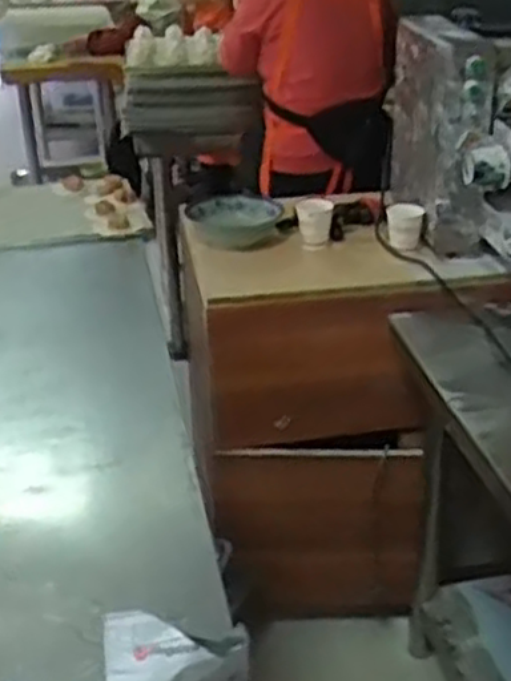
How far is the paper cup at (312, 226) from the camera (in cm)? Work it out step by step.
Endpoints: (314, 197), (314, 249)
Actual size ≈ 10.5 cm
Apparent size = 249 - 197 = 52 px
Focal length ≈ 940 px
Depth = focal length * actual size / apparent size = 940 * 10.5 / 52 = 189.8 cm
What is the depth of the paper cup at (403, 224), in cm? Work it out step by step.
Endpoints: (405, 203), (405, 251)
Actual size ≈ 9.7 cm
Apparent size = 251 - 203 = 48 px
Depth = focal length * actual size / apparent size = 940 * 9.7 / 48 = 190.0 cm
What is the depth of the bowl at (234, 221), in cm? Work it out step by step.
Endpoints: (183, 214), (283, 214)
Actual size ≈ 20.5 cm
Apparent size = 283 - 183 = 100 px
Depth = focal length * actual size / apparent size = 940 * 20.5 / 100 = 192.7 cm
